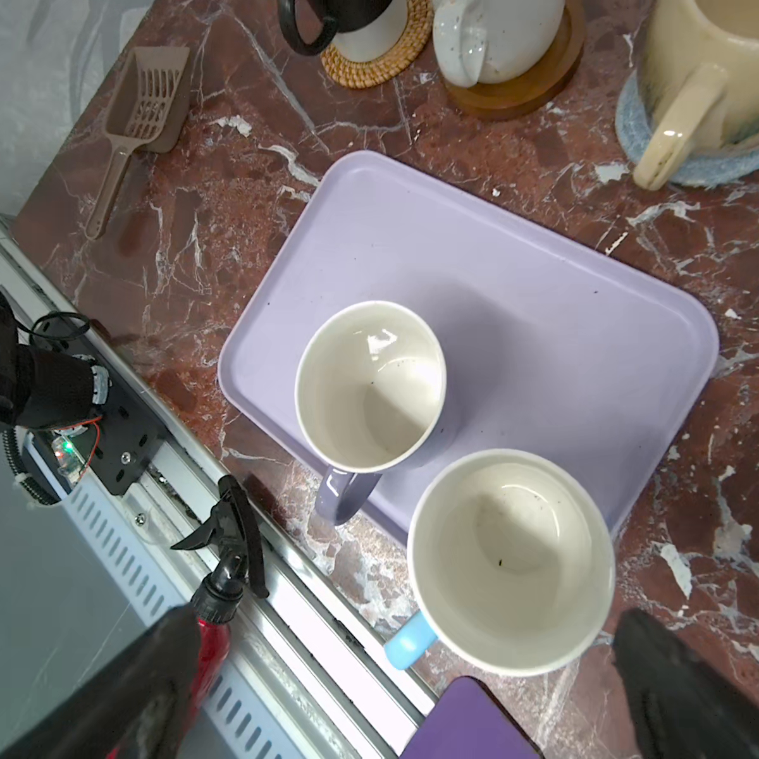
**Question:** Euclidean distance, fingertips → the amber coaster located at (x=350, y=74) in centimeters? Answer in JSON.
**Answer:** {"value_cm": 41.9}

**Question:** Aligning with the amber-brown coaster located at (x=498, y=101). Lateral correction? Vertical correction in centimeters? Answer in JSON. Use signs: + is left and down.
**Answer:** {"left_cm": -7.9, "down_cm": -11.9}

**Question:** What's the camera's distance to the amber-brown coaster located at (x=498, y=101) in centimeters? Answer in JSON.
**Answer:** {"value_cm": 32.2}

